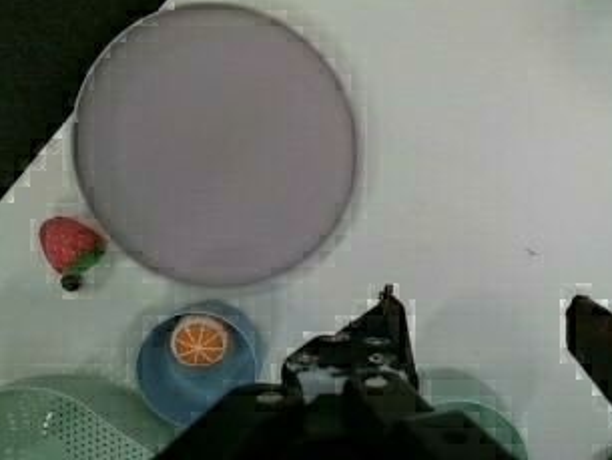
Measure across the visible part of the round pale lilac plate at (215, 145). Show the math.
Physical size: about 21.5 cm
Opposite edges: (75, 145), (356, 145)
Apparent size = 356 - 75 = 281 px
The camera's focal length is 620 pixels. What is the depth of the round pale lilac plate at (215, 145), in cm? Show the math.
Distance = focal length * physical size / apparent size = 620 * 21.5 / 281 = 47.4 cm
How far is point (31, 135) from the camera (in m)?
1.146
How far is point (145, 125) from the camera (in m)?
0.484
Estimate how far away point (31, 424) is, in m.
0.481
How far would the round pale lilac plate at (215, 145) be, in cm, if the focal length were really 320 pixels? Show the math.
Distance = focal length * physical size / apparent size = 320 * 21.5 / 281 = 24.5 cm
